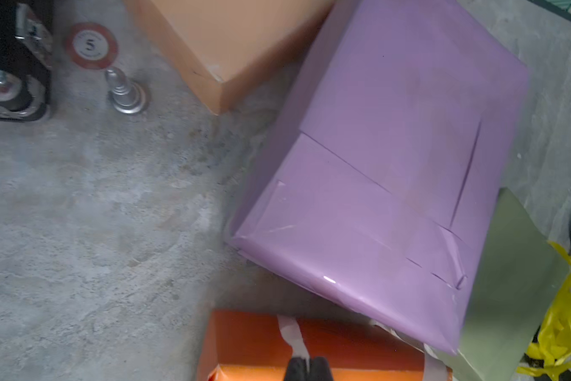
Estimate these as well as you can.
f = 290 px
Input: Would a gripper nudging the silver pawn straight to the image's closest side edge push it left or right?
Options: right | left
Output: left
Input: If one sentence says the silver pawn is not left of centre and another says the silver pawn is not right of centre, which sentence is wrong, the first or the second?
Options: the second | the first
Output: the first
Input: For a person standing where the camera is and facing the same way, which hand, left or right, is farther from the orange box at [376, 366]?
Options: right | left
Output: left
